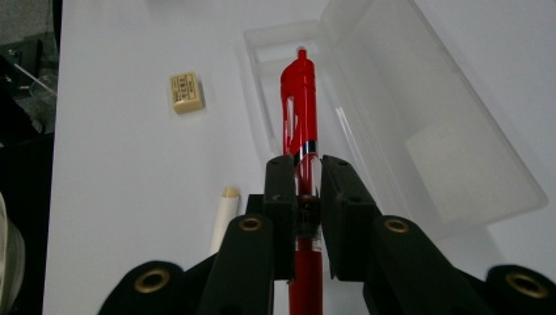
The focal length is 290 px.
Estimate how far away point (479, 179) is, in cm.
14.1
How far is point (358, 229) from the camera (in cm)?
6.9
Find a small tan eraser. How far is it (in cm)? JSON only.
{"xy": [184, 83], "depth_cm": 24.0}
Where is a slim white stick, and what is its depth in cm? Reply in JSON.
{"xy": [226, 208], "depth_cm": 19.3}
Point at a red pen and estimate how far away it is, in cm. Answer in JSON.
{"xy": [298, 91], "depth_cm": 10.5}
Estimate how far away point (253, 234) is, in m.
0.063
